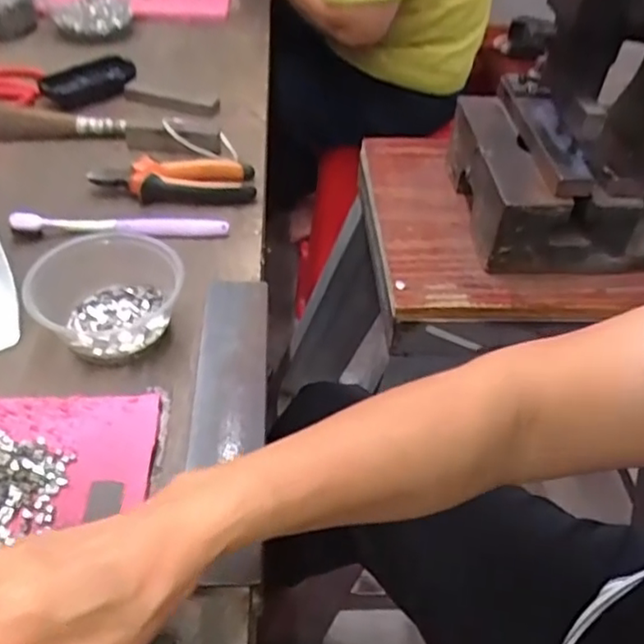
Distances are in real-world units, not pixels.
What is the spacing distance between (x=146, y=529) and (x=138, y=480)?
0.10 meters

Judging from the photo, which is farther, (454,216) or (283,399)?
(283,399)

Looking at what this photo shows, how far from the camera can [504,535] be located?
1.709 feet

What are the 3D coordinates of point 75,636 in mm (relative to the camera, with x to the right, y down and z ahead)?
(-99, 127, 257)

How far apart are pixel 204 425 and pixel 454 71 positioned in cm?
94.2

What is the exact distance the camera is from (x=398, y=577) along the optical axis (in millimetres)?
552

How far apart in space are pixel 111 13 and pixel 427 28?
505 mm

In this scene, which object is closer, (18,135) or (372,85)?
(18,135)

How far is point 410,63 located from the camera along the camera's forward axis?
3.564 feet

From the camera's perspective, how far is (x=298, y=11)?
1.05 m

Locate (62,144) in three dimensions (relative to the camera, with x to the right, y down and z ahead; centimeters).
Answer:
(-27.0, -18.5, 66.5)

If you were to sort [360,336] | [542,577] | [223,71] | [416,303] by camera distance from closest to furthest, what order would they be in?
[542,577], [416,303], [223,71], [360,336]

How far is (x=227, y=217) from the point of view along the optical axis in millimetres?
577

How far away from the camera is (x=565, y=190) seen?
1.853 feet

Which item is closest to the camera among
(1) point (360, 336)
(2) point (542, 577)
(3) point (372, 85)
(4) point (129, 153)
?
(2) point (542, 577)

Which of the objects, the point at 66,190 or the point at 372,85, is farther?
the point at 372,85

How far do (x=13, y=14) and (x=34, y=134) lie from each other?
26.9 centimetres

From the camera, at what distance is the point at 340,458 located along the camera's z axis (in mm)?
328

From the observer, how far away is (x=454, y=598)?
53.0 centimetres

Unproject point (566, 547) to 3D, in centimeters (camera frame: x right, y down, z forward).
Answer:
(19.7, 18.1, 51.3)

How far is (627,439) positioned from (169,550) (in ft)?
0.76

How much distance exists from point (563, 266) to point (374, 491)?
0.37 meters

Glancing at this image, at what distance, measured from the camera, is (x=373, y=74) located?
3.800 ft
